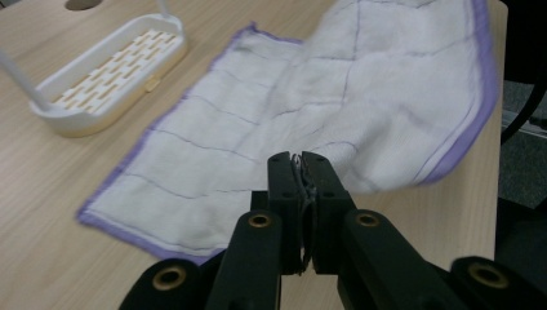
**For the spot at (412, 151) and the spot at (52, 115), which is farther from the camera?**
In this photo, of the spot at (412, 151) and the spot at (52, 115), the more distant one is the spot at (52, 115).

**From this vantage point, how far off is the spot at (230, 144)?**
The scene depth at the spot at (230, 144) is 0.233 m.

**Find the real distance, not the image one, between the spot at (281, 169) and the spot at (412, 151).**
Straight-line distance, the spot at (281, 169) to the spot at (412, 151): 0.086 m.

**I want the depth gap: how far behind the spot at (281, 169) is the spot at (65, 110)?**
The offset in depth of the spot at (65, 110) relative to the spot at (281, 169) is 0.121 m.

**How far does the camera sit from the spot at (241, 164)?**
The distance between the lens and the spot at (241, 164) is 0.221 m.

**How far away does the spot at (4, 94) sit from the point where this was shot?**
In this image, the depth of the spot at (4, 94) is roughly 0.272 m.

